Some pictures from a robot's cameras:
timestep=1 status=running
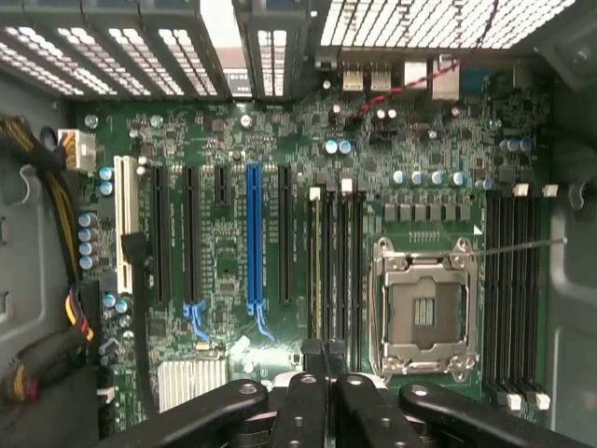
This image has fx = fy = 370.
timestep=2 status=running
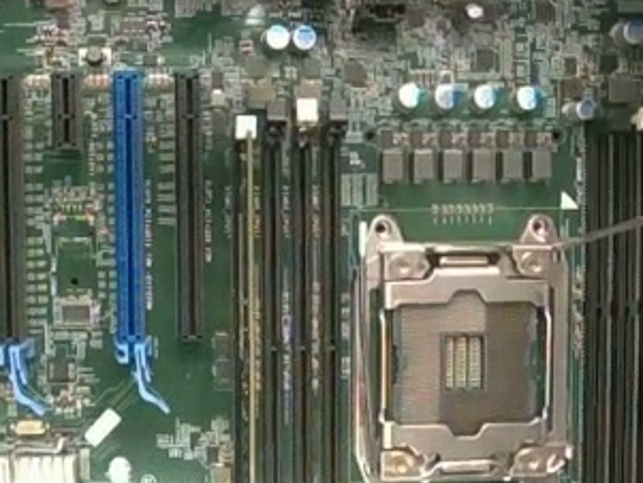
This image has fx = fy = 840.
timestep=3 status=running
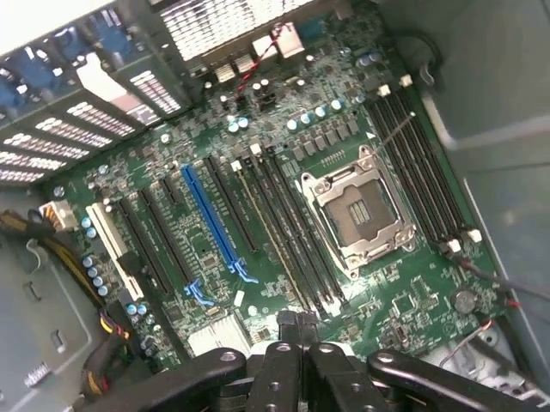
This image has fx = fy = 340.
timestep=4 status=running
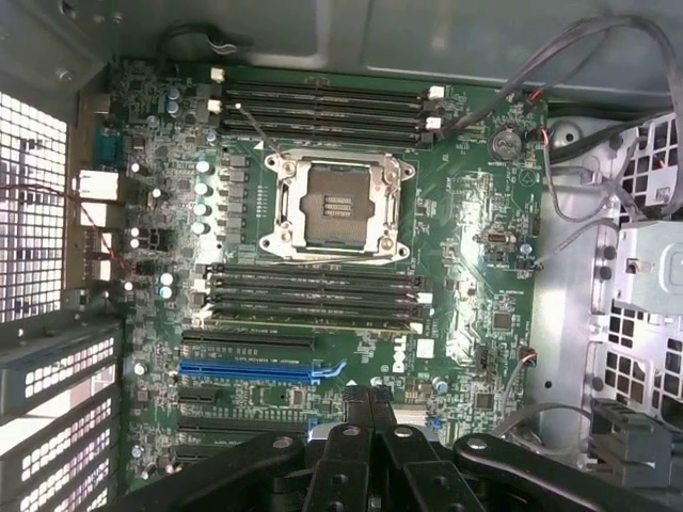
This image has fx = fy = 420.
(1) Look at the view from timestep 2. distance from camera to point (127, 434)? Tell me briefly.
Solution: Estimated at 28.7 cm.
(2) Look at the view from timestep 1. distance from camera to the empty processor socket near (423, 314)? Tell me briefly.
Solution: That's 25.3 cm.
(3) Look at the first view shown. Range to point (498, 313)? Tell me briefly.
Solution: Maybe 25.8 cm.
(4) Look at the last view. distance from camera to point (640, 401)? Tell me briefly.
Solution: I'd say 27.4 cm.
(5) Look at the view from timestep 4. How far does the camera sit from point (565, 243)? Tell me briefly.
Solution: It's about 29.1 cm away.
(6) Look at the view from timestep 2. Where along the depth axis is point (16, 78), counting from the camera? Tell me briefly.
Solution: 27.4 cm.
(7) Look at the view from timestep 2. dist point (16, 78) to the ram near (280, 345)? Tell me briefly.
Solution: About 12.9 cm.
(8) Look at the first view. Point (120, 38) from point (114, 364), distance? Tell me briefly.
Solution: About 20.2 cm, straight-line.
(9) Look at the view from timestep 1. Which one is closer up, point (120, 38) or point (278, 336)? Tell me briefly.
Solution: Point (120, 38), it seems.
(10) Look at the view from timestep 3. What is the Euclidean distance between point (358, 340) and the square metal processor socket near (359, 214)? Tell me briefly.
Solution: 11.3 cm or so.
